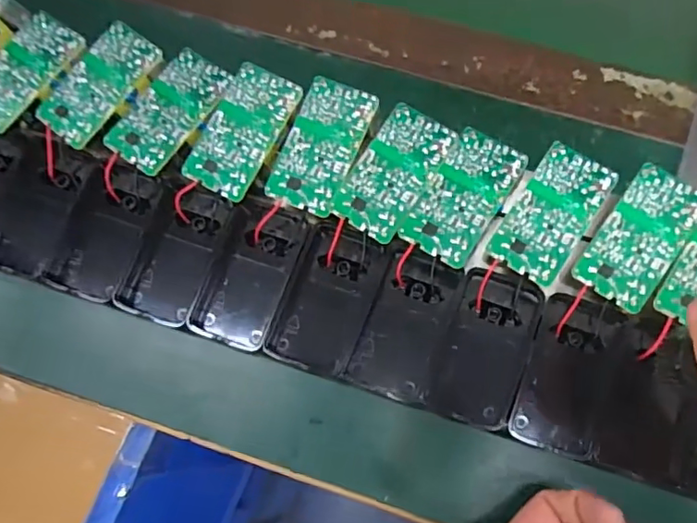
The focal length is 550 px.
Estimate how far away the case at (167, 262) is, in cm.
31.2
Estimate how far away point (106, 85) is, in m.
0.30
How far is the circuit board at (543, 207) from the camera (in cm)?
29.4
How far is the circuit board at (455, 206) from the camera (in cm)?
29.6
